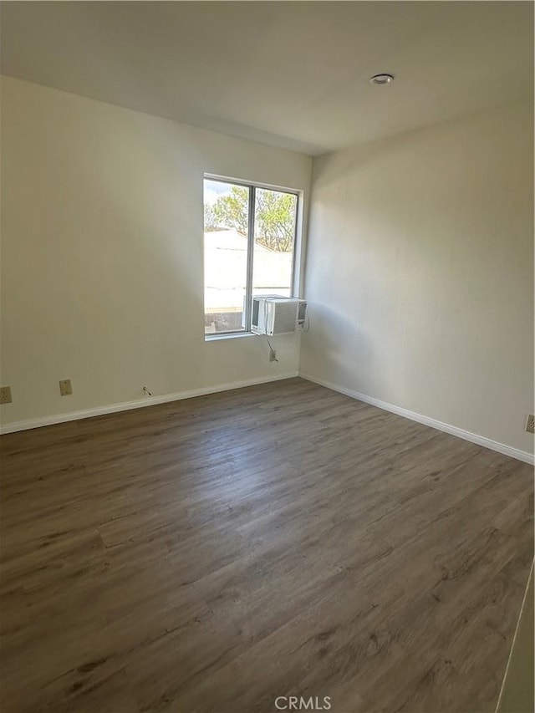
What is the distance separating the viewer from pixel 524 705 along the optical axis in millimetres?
648

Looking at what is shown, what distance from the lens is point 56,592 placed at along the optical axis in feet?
5.04

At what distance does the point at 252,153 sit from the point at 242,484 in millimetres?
2944

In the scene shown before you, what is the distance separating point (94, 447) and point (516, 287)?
313 centimetres

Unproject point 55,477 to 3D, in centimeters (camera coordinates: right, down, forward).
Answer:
(-128, 73, 231)

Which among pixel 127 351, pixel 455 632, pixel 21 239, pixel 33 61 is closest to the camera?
pixel 455 632

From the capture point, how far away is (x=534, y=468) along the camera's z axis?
2.63 m

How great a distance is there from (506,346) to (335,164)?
7.70 ft

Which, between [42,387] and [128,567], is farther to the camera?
[42,387]

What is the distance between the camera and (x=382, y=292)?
352 cm

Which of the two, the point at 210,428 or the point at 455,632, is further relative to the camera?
the point at 210,428

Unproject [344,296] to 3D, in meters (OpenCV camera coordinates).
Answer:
(0.78, -0.61, 3.88)

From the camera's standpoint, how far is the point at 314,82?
7.49 feet

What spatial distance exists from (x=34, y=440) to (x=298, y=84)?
2.94 m

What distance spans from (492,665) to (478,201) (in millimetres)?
2739

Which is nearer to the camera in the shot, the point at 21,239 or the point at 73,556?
the point at 73,556

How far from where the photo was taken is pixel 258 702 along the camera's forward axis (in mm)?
1184

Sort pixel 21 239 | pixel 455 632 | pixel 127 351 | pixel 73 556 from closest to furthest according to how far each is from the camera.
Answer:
pixel 455 632, pixel 73 556, pixel 21 239, pixel 127 351

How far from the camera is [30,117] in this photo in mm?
2525

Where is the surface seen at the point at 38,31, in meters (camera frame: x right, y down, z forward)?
(-1.13, -1.60, 1.88)

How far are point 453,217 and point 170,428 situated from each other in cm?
274

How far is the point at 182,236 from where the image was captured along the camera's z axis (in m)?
3.35

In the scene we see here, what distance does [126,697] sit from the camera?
1.18 m
